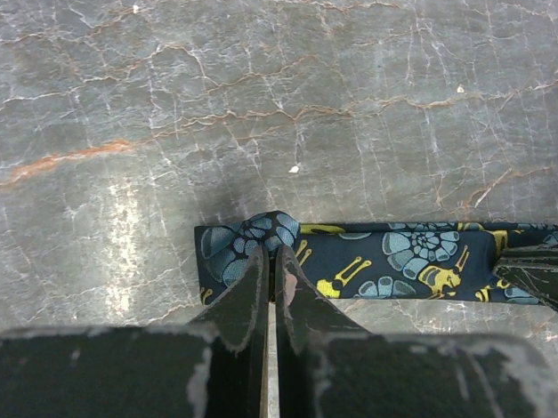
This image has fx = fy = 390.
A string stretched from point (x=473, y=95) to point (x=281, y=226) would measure 14.1 cm.
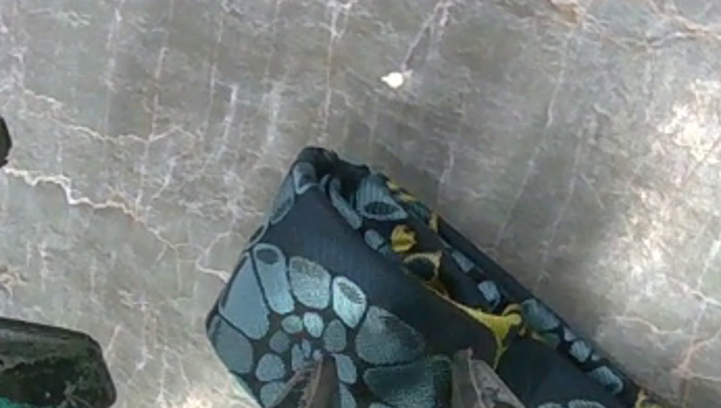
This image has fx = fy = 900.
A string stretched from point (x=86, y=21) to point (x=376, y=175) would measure 11.3 cm.
